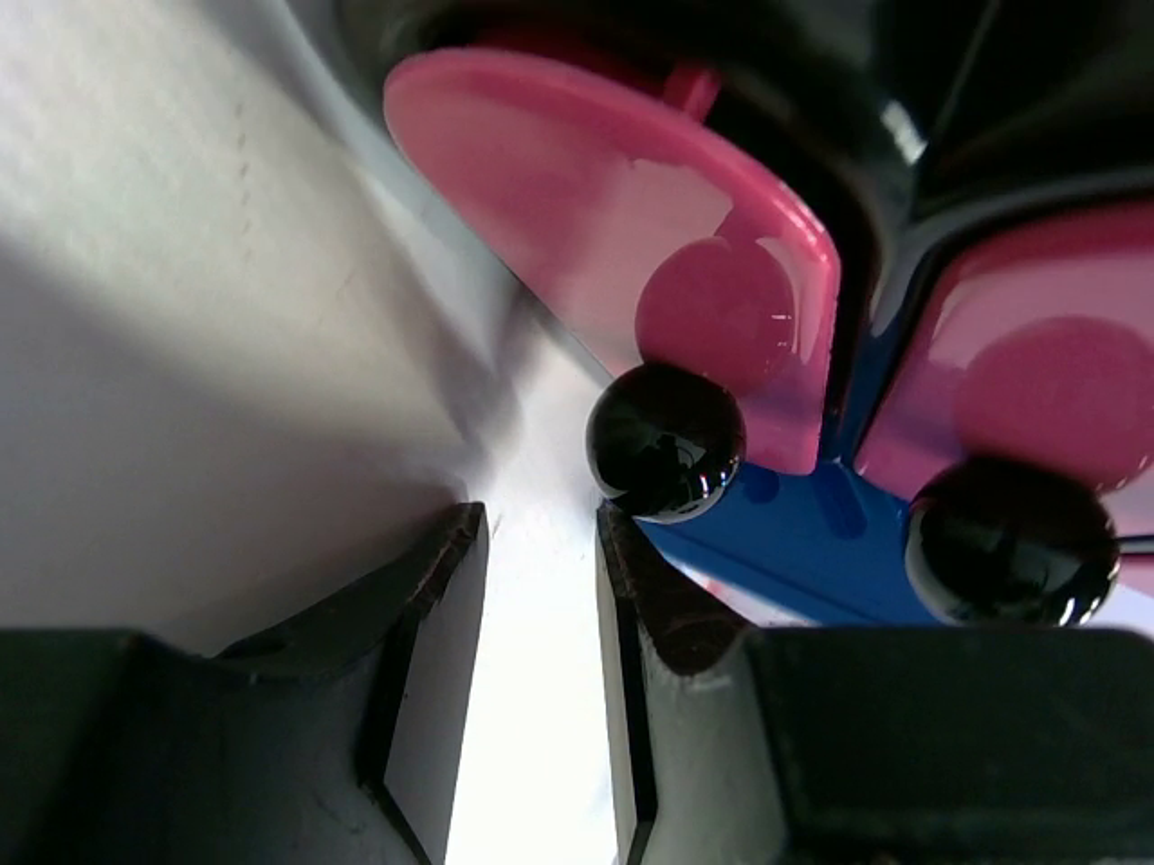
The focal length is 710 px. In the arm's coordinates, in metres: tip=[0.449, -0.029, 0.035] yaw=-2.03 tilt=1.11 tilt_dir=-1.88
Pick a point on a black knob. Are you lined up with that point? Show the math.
Black knob: at (668, 431)
Spot straight below the gripper: (476, 495)
Error right in the picture ≈ 0.006 m
Error up in the picture ≈ 0.030 m
Picture right, in the arm's axes = (cos(yaw), sin(yaw)) = (cos(-2.03), sin(-2.03)) = (-0.443, -0.896)
Picture up, in the arm's axes = (-sin(yaw), cos(yaw)) = (0.896, -0.443)
Move = error right * picture right + error up * picture up = 0.006 * (-0.443, -0.896) + 0.030 * (0.896, -0.443) = (0.024, -0.019) m
New position = tip + move = (0.449, -0.029) + (0.024, -0.019) = (0.473, -0.048) m
Distance to move = sqrt(0.024^2 + (-0.019)^2) = 0.031 m
Lined up (within 0.02 m)? 0.031 >= 0.02, so no
